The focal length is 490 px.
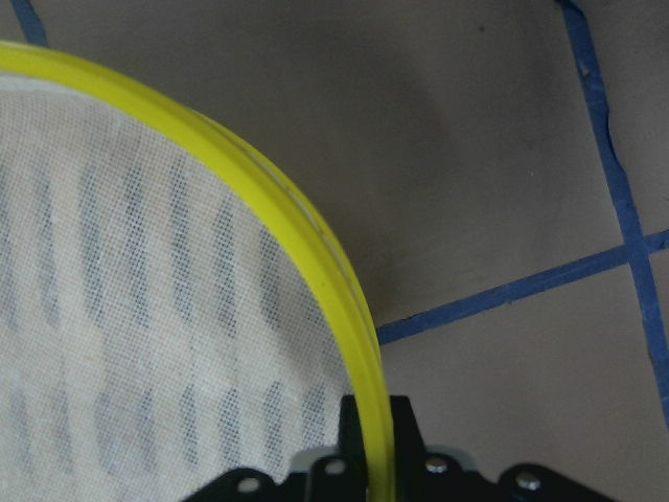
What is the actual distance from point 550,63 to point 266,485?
22.0 cm

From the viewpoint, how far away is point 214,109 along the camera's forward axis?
233mm

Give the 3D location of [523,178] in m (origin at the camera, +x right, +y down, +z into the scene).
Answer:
(0.091, -0.036, 0.238)

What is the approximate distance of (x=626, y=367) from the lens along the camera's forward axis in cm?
25.5

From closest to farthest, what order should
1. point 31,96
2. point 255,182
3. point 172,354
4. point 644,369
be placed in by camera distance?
point 255,182, point 31,96, point 172,354, point 644,369

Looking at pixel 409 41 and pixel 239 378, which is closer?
pixel 239 378

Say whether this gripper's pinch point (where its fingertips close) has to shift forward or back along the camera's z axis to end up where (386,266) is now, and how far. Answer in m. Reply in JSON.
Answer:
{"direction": "forward", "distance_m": 0.085}

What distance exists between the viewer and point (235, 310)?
15.8 centimetres

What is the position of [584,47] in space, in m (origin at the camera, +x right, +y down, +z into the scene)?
(0.117, -0.096, 0.228)

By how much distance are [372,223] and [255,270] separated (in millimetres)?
99

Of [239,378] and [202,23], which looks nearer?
[239,378]

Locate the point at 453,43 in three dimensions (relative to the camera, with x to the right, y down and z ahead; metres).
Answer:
(0.055, -0.097, 0.228)

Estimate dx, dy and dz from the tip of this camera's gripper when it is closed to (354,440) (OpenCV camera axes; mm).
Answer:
(-7, -8, -32)

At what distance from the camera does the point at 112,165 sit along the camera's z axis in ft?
0.490

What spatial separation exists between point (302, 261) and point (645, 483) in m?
0.264

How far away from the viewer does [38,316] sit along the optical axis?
0.161 meters

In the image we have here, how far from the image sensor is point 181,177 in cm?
15.0

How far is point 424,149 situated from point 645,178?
4.33 inches

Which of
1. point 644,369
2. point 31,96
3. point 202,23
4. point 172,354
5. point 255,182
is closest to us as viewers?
point 255,182

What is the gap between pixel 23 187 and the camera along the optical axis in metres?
0.152

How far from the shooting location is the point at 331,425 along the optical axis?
0.158m

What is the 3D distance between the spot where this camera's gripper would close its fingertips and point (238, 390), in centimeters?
4.6

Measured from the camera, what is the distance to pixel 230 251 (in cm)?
15.4

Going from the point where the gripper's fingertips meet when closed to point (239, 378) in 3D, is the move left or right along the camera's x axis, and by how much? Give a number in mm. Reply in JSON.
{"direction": "left", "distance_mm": 44}

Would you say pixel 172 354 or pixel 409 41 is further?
pixel 409 41

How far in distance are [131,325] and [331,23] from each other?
160 mm

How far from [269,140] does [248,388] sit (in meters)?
0.123
